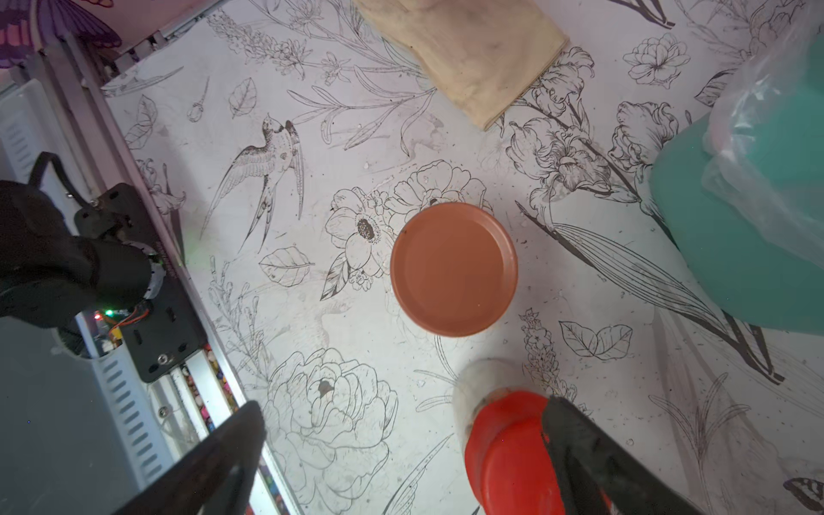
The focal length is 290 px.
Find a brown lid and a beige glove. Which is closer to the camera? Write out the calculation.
Brown lid: pixel (453, 272), depth ~ 18.5 cm
Beige glove: pixel (482, 45), depth ~ 31.5 cm
Compare the depths: 18.5 < 31.5
Answer: brown lid
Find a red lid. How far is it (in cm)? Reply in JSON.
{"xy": [510, 471], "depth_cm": 14.7}
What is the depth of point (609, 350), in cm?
27.3
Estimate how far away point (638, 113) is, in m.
0.301
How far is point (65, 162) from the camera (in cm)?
34.0
